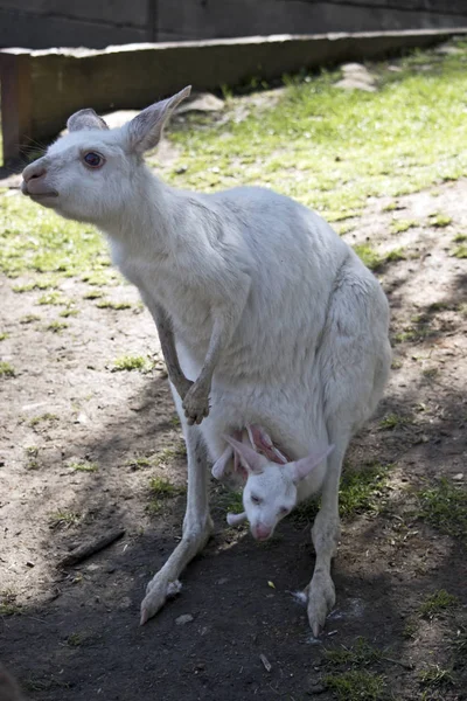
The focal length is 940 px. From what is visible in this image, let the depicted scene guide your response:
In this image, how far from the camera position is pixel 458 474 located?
11.6 feet

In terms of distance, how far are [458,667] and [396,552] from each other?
1.95 ft

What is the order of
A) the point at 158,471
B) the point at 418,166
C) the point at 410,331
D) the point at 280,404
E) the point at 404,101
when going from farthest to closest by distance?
the point at 404,101 → the point at 418,166 → the point at 410,331 → the point at 158,471 → the point at 280,404

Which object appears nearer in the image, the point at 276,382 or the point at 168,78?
the point at 276,382

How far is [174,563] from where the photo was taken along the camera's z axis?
10.5 ft

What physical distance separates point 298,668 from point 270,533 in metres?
0.40

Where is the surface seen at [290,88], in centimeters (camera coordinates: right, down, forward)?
(49, -226, 813)

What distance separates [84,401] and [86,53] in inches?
163

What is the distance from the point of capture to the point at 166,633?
2990 millimetres

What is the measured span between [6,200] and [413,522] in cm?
419

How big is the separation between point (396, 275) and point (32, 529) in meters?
2.45

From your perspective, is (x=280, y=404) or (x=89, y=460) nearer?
(x=280, y=404)

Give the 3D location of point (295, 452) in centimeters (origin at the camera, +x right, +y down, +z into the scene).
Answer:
(21, 34, 314)

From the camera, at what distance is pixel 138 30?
31.6ft

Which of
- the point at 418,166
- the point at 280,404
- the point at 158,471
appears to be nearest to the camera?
the point at 280,404

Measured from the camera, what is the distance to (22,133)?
7141 millimetres

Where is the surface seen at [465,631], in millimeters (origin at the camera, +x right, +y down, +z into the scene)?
(691, 837, 2807)

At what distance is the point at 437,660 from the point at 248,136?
17.4ft

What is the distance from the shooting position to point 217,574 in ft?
10.7

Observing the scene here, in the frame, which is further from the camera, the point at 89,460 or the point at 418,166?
the point at 418,166

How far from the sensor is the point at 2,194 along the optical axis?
260 inches

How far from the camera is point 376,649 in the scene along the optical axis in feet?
9.16

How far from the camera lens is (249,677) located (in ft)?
9.06
